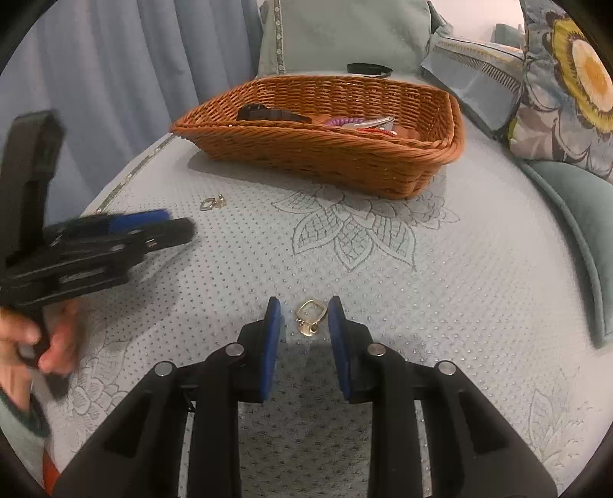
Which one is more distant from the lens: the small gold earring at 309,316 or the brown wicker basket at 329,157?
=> the brown wicker basket
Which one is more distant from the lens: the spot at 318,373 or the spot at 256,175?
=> the spot at 256,175
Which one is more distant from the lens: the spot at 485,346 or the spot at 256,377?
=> the spot at 485,346
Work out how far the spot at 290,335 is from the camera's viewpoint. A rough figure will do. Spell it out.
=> five inches
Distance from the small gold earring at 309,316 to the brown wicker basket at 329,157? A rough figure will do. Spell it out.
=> four inches
